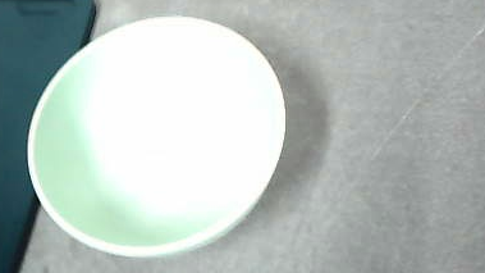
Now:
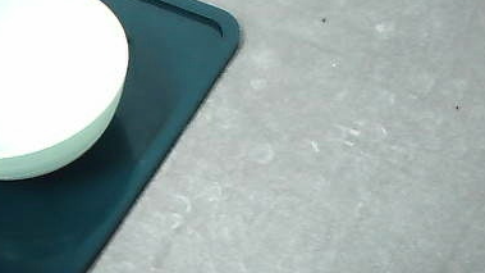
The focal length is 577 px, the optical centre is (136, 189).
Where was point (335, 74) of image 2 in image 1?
[190, 6]
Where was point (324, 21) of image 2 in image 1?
out of view
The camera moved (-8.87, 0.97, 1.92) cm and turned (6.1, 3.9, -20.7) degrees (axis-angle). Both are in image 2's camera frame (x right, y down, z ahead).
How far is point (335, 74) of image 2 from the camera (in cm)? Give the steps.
Same point in image 1: (190, 6)
Lens distortion: small
Corrected for the turn = (190, 6) rotated by (-6.1, -3.9, 20.7) degrees = (199, 94)
Disparity in x = 199 − 335 = -136 px
Pixels from centre = 199 − 136 = 63 px
Depth = (focal length × move right − pixels from centre × move ahead) / disparity = (577 × (-8.87) − 63 × 1.92) / (-136) = (-5117.99 − 120.96) / (-136) = -5238.95 / (-136) = 38.5 cm
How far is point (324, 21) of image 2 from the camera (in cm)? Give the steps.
Same point in image 1: out of view, so can't triangulate
Depth ≈ 41.2 cm
